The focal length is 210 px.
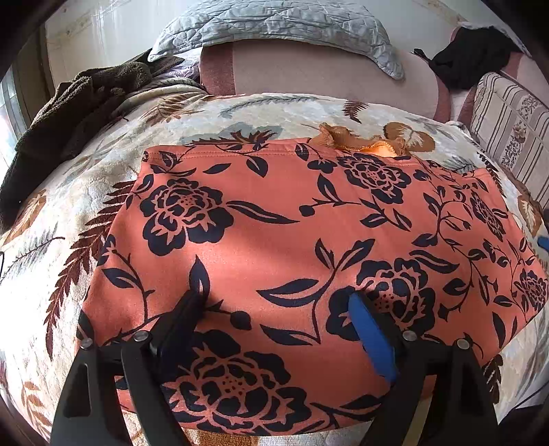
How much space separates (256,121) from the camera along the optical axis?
0.963 ft

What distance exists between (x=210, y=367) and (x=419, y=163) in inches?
10.91

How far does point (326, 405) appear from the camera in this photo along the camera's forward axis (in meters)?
0.073

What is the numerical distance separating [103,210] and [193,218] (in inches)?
5.09

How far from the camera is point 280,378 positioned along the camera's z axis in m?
0.084

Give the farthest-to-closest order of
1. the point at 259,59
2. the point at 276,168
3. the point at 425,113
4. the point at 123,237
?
1. the point at 425,113
2. the point at 259,59
3. the point at 276,168
4. the point at 123,237

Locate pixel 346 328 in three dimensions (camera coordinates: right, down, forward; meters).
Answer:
(0.038, 0.048, 0.098)

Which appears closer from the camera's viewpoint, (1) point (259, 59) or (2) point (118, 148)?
(2) point (118, 148)

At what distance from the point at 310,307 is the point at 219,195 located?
0.102 metres

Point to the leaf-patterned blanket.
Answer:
(68, 212)

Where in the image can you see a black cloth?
[473, 58]

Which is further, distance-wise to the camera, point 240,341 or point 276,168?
point 276,168

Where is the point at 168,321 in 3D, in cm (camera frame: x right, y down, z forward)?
(-4.6, 3.7, 7.9)

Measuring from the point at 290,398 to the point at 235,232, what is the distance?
99 mm

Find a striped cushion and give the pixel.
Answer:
(507,131)

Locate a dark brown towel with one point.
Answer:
(68,113)

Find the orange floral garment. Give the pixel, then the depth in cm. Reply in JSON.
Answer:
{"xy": [292, 247], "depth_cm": 12.7}

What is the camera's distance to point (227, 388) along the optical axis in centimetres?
7.9

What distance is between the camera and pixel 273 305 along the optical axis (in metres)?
0.105

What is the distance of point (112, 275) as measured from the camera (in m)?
0.104

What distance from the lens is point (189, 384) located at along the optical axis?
7.7 centimetres

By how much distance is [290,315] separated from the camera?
10.3 cm
